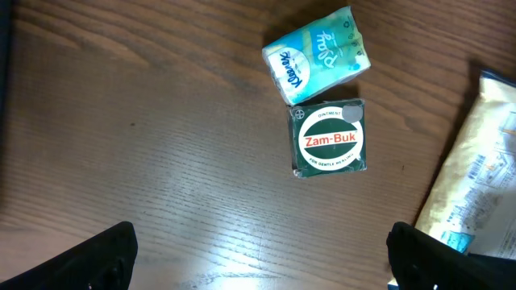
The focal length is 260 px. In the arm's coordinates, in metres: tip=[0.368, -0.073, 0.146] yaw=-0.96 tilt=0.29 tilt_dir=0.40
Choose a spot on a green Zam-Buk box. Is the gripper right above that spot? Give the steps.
Green Zam-Buk box: at (326, 128)
Going straight down, the gripper lands at: (248, 152)
Offset right in the picture ≈ 0.066 m
Offset up in the picture ≈ 0.026 m
Picture right, in the arm's axes = (cos(yaw), sin(yaw)) = (cos(-0.96), sin(-0.96)) = (0.574, -0.819)
Picture up, in the arm's axes = (-sin(yaw), cos(yaw)) = (0.819, 0.574)
Move = offset right * picture right + offset up * picture up = 0.066 * (0.574, -0.819) + 0.026 * (0.819, 0.574) = (0.059, -0.039) m
Goal = tip + move = (0.368, -0.073) + (0.059, -0.039) = (0.427, -0.112) m
Length of the move = sqrt(0.059^2 + (-0.039)^2) = 0.071 m
Lined up (within 0.02 m)? 0.071 >= 0.02, so no
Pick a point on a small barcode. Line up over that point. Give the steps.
Small barcode: at (480, 158)
Going straight down, the gripper lands at: (248, 152)
Offset right in the picture ≈ 0.226 m
Offset up in the picture ≈ -0.003 m
Picture right, in the arm's axes = (cos(yaw), sin(yaw)) = (cos(-0.96), sin(-0.96)) = (0.574, -0.819)
Picture up, in the arm's axes = (-sin(yaw), cos(yaw)) = (0.819, 0.574)
Move = offset right * picture right + offset up * picture up = 0.226 * (0.574, -0.819) + (-0.003) * (0.819, 0.574) = (0.127, -0.187) m
Goal = tip + move = (0.368, -0.073) + (0.127, -0.187) = (0.495, -0.260) m
Length of the move = sqrt(0.127^2 + (-0.187)^2) = 0.226 m
Lined up before the move (within 0.02 m)? 0.226 >= 0.02, so no
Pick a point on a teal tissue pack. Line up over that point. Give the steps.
Teal tissue pack: at (316, 57)
Going straight down, the gripper lands at: (248, 152)
Offset right in the picture ≈ 0.051 m
Offset up in the picture ≈ 0.082 m
Picture right, in the arm's axes = (cos(yaw), sin(yaw)) = (cos(-0.96), sin(-0.96)) = (0.574, -0.819)
Picture up, in the arm's axes = (-sin(yaw), cos(yaw)) = (0.819, 0.574)
Move = offset right * picture right + offset up * picture up = 0.051 * (0.574, -0.819) + 0.082 * (0.819, 0.574) = (0.096, 0.005) m
Goal = tip + move = (0.368, -0.073) + (0.096, 0.005) = (0.464, -0.068) m
Length of the move = sqrt(0.096^2 + 0.005^2) = 0.096 m
Lined up before the move (within 0.02 m)? 0.096 >= 0.02, so no
